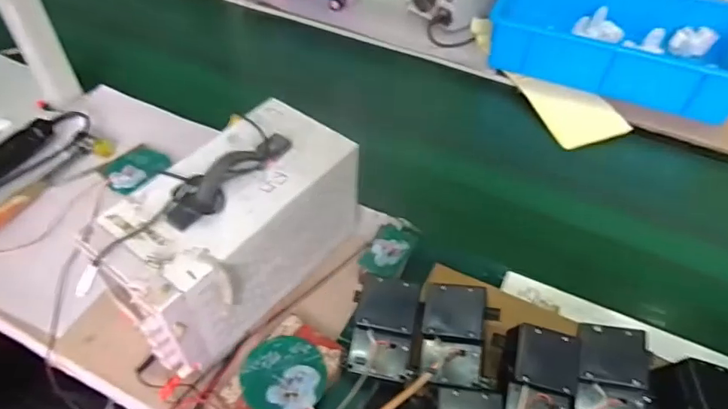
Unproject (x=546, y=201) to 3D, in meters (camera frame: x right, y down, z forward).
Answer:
(0.336, -0.004, 0.933)

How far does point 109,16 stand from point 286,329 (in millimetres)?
774

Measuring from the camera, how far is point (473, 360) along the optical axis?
482 mm

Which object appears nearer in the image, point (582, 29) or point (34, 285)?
point (34, 285)

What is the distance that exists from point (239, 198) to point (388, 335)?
0.199 metres

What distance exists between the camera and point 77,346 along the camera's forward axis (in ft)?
1.753

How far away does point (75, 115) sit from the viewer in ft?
2.380

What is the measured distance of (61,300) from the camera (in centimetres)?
55.6

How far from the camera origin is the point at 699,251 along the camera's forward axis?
817 millimetres

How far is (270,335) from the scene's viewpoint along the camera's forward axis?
534 millimetres

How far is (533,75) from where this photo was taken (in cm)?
91.5

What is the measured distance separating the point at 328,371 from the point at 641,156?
673mm

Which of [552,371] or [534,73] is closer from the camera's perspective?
[552,371]

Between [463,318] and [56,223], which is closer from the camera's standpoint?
[463,318]

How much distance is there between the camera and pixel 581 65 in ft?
2.894

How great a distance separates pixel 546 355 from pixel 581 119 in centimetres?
46.9

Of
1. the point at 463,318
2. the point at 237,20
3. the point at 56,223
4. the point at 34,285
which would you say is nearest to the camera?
the point at 463,318

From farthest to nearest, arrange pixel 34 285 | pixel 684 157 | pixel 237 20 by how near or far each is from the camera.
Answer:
1. pixel 237 20
2. pixel 684 157
3. pixel 34 285

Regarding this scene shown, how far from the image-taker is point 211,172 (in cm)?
47.8

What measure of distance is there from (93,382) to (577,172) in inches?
32.14

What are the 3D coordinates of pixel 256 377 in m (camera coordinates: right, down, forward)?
(-0.109, 0.176, 0.497)

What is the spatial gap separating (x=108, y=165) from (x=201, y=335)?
0.367 m

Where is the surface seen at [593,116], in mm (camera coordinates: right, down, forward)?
(360, -137, 808)
